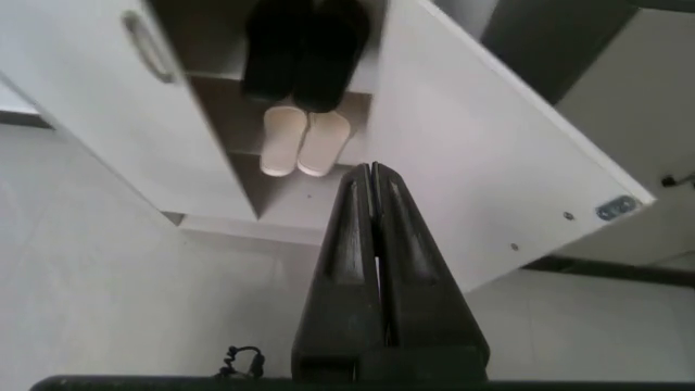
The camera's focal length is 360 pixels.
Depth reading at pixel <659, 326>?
108.5 cm
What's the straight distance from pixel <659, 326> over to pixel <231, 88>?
142.5 cm
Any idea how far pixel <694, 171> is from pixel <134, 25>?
86.7 cm
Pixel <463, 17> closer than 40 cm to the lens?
nope
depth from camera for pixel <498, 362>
102.8 cm
